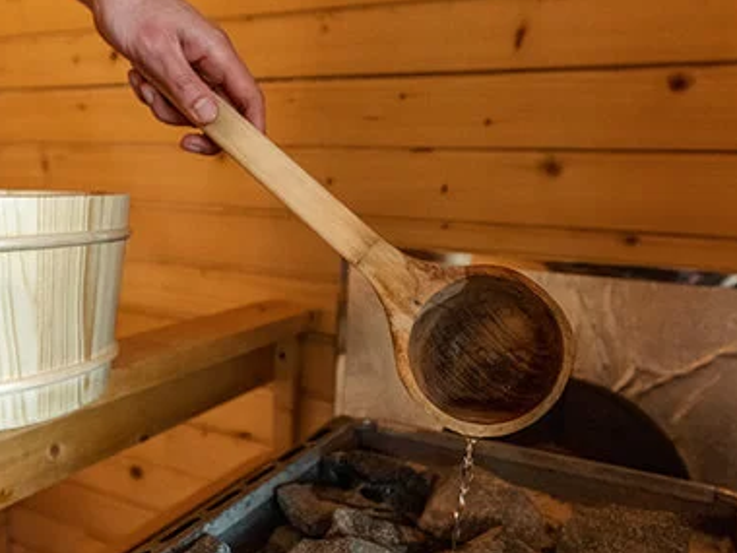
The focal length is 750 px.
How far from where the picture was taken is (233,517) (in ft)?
2.56

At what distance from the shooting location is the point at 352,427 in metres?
1.03

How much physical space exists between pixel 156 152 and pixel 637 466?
103 cm

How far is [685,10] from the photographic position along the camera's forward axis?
109 cm

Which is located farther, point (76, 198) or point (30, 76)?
point (30, 76)

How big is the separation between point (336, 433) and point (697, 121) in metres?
0.65

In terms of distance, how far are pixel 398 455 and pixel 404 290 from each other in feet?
1.05

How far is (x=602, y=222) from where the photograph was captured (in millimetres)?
1166

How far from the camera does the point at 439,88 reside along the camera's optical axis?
48.5 inches

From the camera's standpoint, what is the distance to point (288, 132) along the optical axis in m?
1.34

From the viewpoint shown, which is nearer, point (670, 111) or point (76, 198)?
point (76, 198)

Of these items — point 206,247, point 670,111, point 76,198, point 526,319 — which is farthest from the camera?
point 206,247

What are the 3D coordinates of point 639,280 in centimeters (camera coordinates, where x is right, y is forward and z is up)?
(38, 113, -1)

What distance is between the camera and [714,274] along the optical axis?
1092 mm

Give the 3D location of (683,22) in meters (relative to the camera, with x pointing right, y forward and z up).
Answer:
(0.42, 1.09, 0.34)

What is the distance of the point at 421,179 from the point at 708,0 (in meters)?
0.45

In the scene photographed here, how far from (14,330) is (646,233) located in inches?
35.0

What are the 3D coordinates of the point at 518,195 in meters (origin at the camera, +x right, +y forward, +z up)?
(0.23, 1.21, 0.12)

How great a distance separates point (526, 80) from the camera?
118 cm

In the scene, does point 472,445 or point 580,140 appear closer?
point 472,445

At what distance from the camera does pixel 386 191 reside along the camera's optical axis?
1.29m

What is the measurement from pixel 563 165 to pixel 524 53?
18cm

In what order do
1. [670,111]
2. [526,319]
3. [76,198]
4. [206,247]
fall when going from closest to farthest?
1. [76,198]
2. [526,319]
3. [670,111]
4. [206,247]
